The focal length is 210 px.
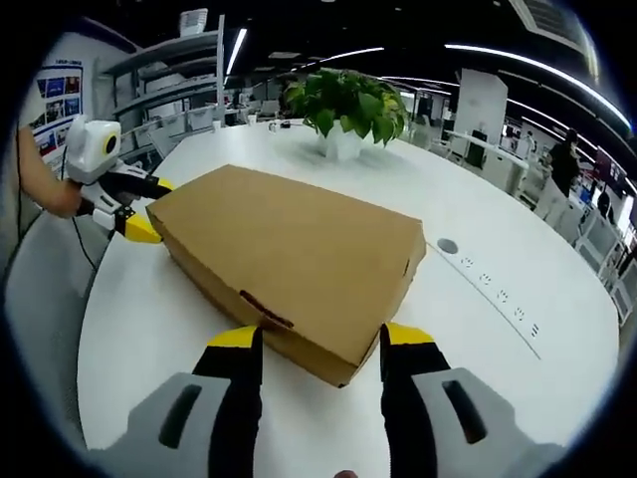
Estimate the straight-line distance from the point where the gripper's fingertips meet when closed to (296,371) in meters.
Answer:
0.08

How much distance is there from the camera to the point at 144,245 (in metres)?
0.28

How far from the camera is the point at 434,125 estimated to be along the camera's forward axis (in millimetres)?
4361

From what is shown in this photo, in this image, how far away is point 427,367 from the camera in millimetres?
61

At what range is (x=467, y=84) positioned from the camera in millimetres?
3162

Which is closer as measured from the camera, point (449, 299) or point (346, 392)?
point (346, 392)

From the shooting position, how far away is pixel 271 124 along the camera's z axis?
1.06 metres

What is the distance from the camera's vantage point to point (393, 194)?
0.44 metres

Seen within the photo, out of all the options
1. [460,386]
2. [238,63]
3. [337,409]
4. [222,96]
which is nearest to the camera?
[460,386]

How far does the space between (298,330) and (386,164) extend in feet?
2.04

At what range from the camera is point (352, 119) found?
0.48m

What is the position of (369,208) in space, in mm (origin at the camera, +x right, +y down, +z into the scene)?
(47, -25, 190)

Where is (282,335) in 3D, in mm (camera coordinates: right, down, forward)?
(-21, 57, 110)

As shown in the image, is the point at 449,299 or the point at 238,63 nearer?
the point at 449,299

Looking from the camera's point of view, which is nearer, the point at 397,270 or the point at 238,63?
the point at 397,270

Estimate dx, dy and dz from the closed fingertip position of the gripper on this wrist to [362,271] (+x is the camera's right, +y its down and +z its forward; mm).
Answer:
(16, -33, 2)

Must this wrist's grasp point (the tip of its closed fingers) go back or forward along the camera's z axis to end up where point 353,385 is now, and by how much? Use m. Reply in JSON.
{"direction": "forward", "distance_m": 0.020}

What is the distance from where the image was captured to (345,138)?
576 mm

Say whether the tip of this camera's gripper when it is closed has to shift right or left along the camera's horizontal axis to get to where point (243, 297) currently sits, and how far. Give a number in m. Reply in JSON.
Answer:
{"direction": "left", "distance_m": 0.056}

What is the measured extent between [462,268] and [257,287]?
0.29 metres

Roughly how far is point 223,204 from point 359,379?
212 mm

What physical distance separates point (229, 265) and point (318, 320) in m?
0.07

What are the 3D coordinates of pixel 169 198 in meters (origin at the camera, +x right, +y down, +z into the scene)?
(-0.187, -0.046, 0.211)

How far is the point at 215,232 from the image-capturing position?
0.16 metres

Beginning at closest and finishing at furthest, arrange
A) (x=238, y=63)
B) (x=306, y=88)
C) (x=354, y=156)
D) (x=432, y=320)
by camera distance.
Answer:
1. (x=432, y=320)
2. (x=306, y=88)
3. (x=354, y=156)
4. (x=238, y=63)

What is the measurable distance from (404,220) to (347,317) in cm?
11.1

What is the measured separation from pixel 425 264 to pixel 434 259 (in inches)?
0.85
